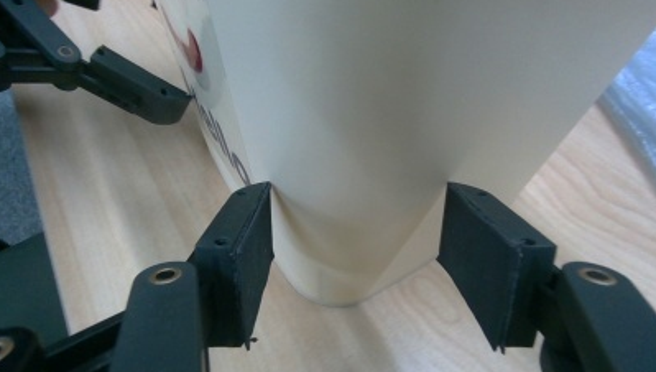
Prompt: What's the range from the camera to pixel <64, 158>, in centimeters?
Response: 20.1 centimeters, roughly.

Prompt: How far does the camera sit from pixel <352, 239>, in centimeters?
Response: I'd say 12.0 centimeters.

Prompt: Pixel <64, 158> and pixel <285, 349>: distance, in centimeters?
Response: My estimate is 16.6 centimeters.

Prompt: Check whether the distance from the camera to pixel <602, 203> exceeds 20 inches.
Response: No.

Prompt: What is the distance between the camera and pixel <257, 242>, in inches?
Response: Depth: 3.3 inches.

